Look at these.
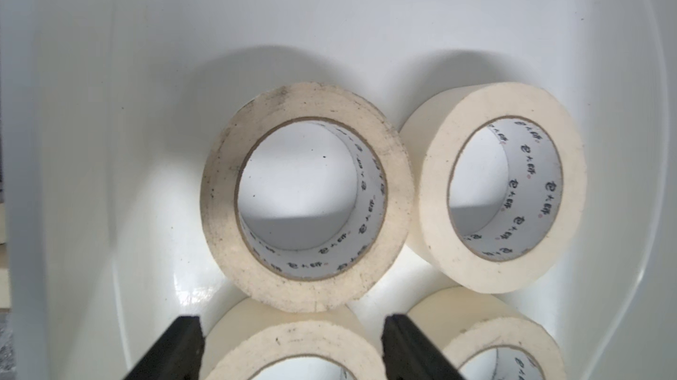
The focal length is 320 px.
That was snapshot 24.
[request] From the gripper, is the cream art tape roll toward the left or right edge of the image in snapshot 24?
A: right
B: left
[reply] A
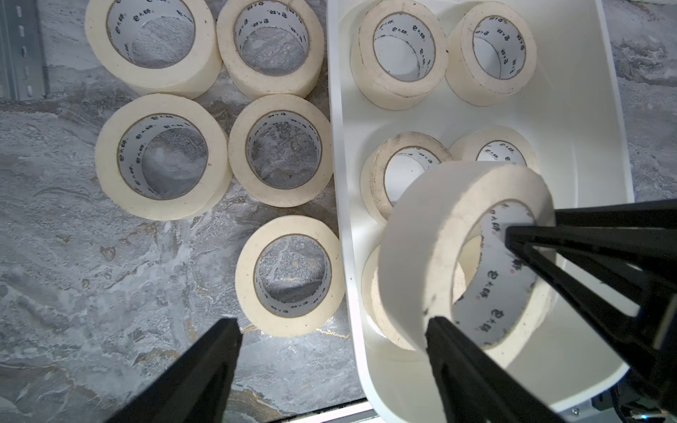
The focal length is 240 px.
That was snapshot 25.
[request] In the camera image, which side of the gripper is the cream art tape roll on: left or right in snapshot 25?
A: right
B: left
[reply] B
